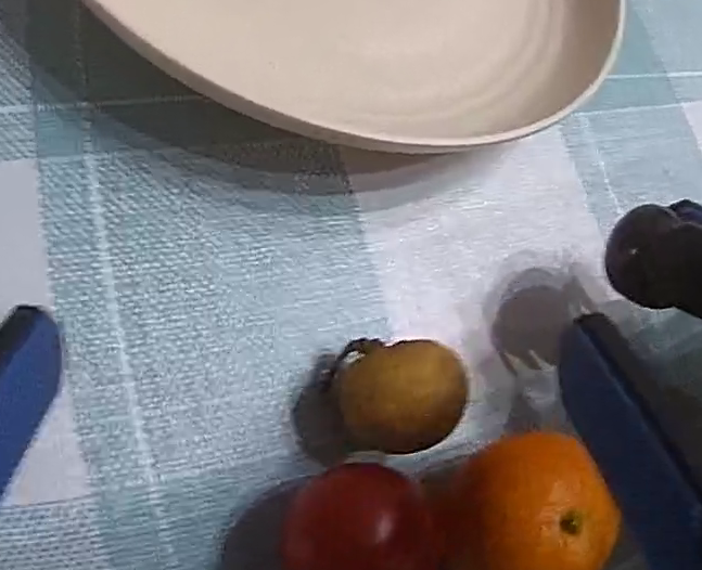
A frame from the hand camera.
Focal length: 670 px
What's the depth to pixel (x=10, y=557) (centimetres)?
Approximately 12.3 cm.

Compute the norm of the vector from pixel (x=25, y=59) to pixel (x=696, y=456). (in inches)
Approximately 6.6 in.

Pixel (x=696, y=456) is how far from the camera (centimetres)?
Approximately 8.2 cm.

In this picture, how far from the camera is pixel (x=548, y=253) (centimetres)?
Approximately 20.1 cm.

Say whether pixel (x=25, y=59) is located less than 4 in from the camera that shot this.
No.

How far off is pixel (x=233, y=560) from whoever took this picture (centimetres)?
Approximately 14.3 cm.

